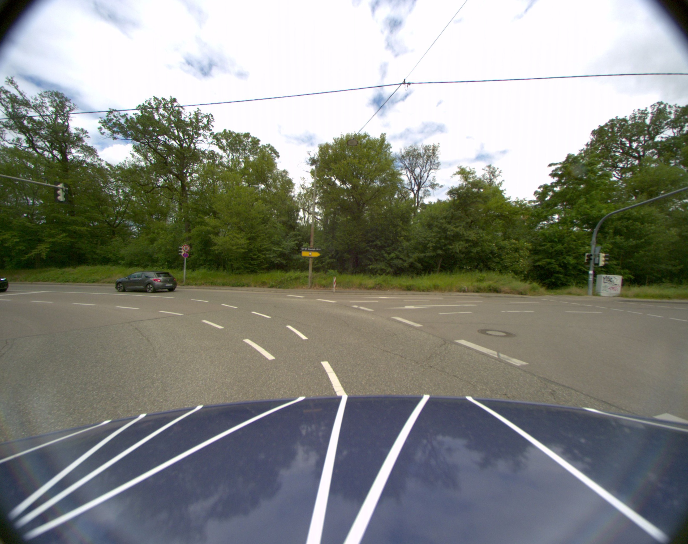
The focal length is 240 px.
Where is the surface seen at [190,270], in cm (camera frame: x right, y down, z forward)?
(-1724, -44, 2692)

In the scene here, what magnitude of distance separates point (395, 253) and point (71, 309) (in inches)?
808

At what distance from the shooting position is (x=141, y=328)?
724 cm

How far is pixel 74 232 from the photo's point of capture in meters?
27.5

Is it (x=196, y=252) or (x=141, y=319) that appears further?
(x=196, y=252)

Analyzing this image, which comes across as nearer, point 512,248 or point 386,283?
point 386,283

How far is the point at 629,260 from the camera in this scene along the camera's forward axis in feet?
64.9

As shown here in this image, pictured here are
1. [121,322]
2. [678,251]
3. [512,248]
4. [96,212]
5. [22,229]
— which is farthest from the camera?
[96,212]

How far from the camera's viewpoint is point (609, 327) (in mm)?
7859

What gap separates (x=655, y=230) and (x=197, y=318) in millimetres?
31260

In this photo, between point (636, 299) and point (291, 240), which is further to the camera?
point (291, 240)

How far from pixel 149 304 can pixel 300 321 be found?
9.07m

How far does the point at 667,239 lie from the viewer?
18.2 meters

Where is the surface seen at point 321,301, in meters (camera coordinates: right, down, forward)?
(-1.34, 1.48, 13.35)

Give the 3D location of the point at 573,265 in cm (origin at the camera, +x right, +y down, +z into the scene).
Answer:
(1934, -78, 2048)

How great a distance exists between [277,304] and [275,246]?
12.6m

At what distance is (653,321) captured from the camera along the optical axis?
29.6 feet

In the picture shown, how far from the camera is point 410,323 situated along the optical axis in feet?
26.1

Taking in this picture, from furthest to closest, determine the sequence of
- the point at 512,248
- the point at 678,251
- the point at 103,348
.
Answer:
the point at 678,251, the point at 512,248, the point at 103,348

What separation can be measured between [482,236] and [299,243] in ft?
56.3

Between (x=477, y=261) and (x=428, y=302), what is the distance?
10.6 meters

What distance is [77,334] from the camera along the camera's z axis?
6651mm

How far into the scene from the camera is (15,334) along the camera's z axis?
6.64 metres
